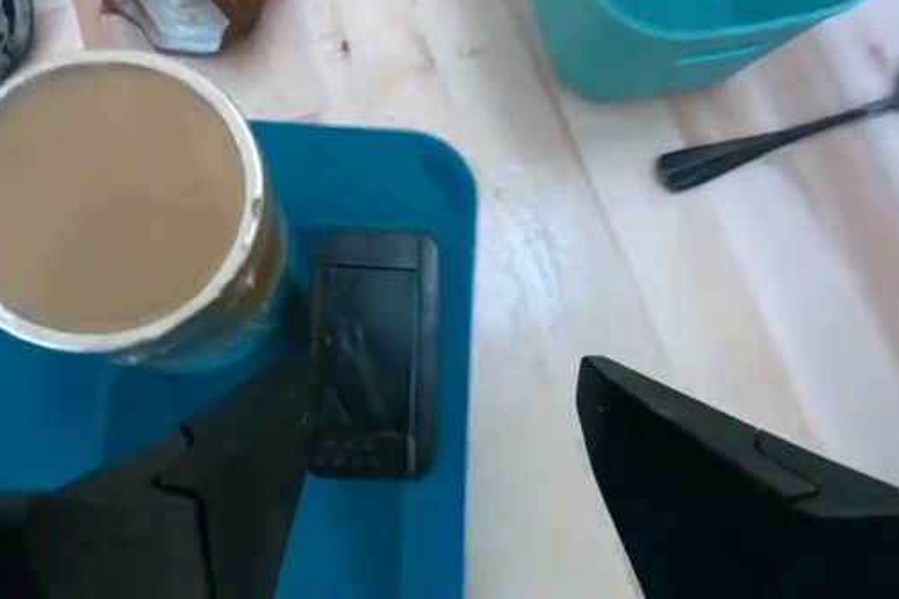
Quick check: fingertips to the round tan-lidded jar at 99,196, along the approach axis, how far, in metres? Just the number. 0.009
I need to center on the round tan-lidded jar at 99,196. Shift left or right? left
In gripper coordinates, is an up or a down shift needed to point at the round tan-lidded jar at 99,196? up
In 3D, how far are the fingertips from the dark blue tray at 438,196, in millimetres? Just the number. 78
